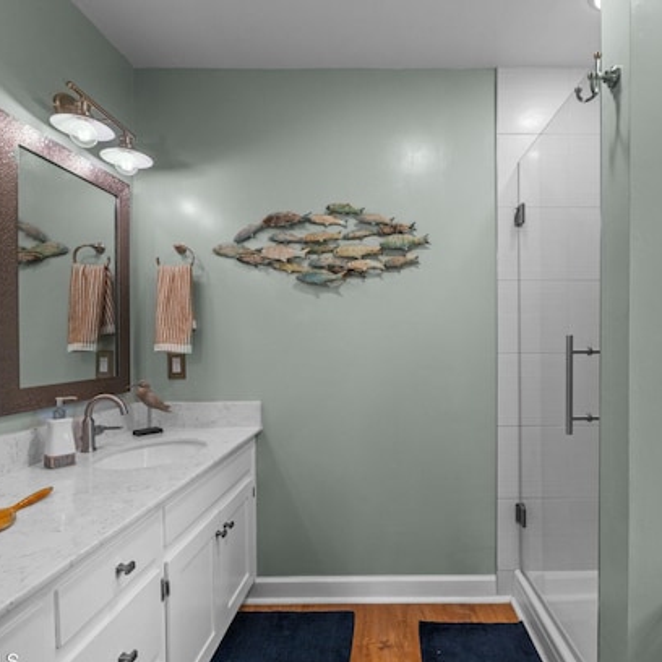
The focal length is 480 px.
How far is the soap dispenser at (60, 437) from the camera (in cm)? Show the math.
Endpoints: (59, 396), (59, 468)
Actual span ≈ 23.3 cm
Span in the image = 468 - 396 = 72 px
Depth = focal length * actual span / span in the image = 480 * 23.3 / 72 = 155.3 cm
